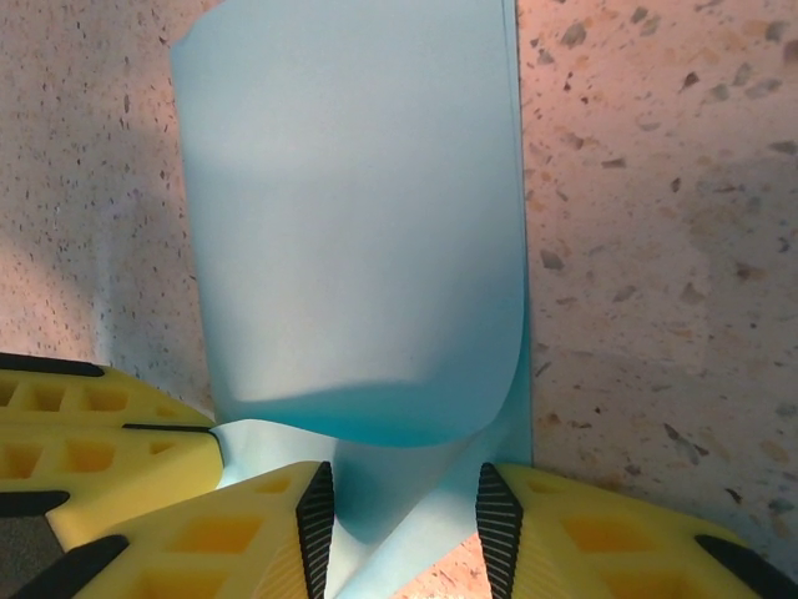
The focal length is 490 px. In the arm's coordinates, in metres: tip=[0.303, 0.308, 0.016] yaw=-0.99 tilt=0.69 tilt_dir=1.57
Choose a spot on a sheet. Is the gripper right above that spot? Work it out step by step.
Sheet: pixel (362, 225)
Spot straight below the gripper: (432, 469)
Offset right in the image ≈ -0.017 m
Offset up in the image ≈ 0.051 m
Image right, in the arm's axes = (cos(yaw), sin(yaw)) = (cos(-0.99), sin(-0.99)) = (0.549, -0.836)
Image up, in the arm's axes = (-sin(yaw), cos(yaw)) = (0.836, 0.549)
Move = offset right * image right + offset up * image up = -0.017 * (0.549, -0.836) + 0.051 * (0.836, 0.549) = (0.033, 0.042) m
New position = tip + move = (0.303, 0.308) + (0.033, 0.042) = (0.336, 0.350) m
Distance to move = sqrt(0.033^2 + 0.042^2) = 0.053 m
Lined up (within 0.02 m)? 0.053 >= 0.02, so no
